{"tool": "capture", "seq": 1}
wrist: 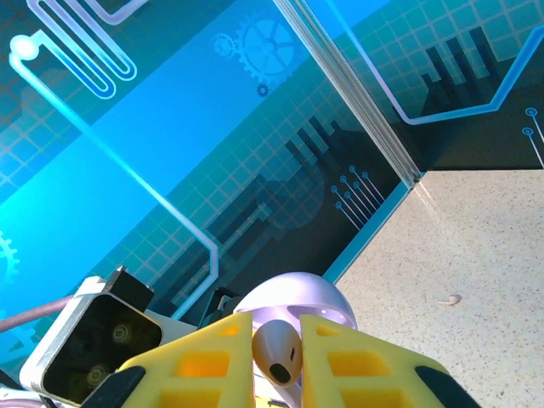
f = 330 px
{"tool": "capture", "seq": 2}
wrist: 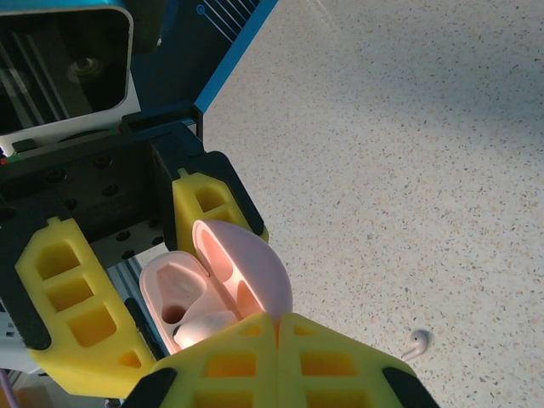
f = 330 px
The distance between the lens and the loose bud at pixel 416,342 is 0.321 m.
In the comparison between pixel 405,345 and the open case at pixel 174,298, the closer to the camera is the open case at pixel 174,298.
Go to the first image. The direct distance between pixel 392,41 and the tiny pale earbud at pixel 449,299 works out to 0.495 m.
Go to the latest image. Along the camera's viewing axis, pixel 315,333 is 0.078 m out.
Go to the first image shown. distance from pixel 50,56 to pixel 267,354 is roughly 0.714 m
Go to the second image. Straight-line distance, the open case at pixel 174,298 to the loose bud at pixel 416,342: 0.292 m.
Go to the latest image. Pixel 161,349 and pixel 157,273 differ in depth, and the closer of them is pixel 157,273.
